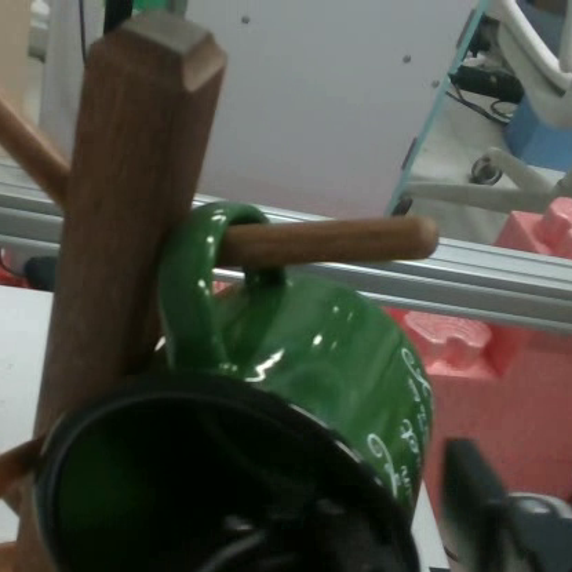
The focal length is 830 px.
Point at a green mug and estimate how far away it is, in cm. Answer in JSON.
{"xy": [281, 372], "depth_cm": 18.3}
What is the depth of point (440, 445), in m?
1.154
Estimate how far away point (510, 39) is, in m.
1.673
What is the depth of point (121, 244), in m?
0.185
